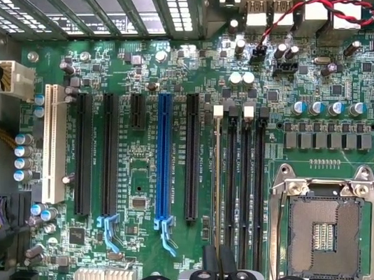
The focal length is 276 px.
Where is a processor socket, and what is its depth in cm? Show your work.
Pixel: (323, 234)
Opposite edges: (324, 279), (326, 197)
Size in the image = √((326 − 324)² + (279 − 197)²) = 82 px
Physical size ≈ 5.8 cm
Distance = focal length × physical size / size in the image = 276 × 5.8 / 82 = 19.5 cm
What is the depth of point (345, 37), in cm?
18.6
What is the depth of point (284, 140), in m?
0.20
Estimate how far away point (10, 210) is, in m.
0.19
